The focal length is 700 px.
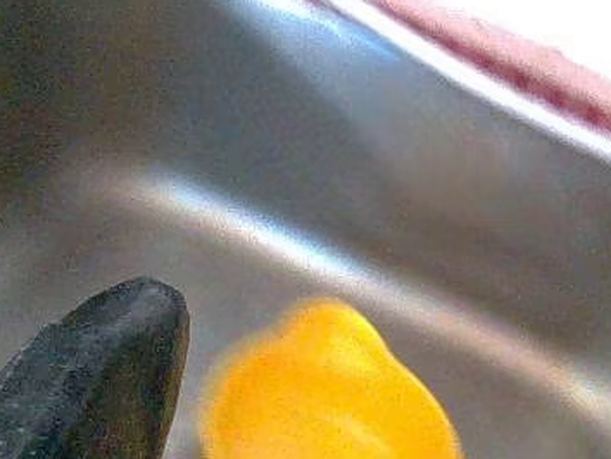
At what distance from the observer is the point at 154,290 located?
0.312 ft

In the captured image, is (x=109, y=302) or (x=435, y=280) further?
(x=435, y=280)

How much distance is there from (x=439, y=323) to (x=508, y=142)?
0.361ft

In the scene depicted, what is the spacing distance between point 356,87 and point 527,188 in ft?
0.325

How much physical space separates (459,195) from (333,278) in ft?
0.282

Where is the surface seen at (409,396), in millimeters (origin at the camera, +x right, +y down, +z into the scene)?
(46, 73, 296)

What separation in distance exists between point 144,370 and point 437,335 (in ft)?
1.036

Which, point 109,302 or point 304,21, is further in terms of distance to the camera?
point 304,21

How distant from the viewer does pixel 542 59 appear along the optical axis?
367mm

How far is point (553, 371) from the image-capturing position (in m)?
0.371

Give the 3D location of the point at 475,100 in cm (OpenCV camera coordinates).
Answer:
(8.1, -6.1, 32.9)

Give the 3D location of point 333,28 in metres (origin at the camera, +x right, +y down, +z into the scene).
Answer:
(0.014, -0.096, 0.337)

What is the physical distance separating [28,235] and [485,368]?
0.251 metres

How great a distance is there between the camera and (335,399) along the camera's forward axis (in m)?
0.292

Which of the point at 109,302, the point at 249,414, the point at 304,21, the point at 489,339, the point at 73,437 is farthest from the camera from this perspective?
the point at 489,339

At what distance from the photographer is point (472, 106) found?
33.0cm

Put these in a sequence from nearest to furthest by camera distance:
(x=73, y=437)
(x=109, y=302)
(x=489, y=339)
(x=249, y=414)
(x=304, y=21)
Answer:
1. (x=73, y=437)
2. (x=109, y=302)
3. (x=249, y=414)
4. (x=304, y=21)
5. (x=489, y=339)

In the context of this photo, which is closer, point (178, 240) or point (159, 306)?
point (159, 306)

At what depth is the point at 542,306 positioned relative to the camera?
365 millimetres

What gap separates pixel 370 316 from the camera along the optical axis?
1.248 ft

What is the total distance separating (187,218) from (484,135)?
0.170 metres

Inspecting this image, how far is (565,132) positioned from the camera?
1.049 feet

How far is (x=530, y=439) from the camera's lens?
351mm
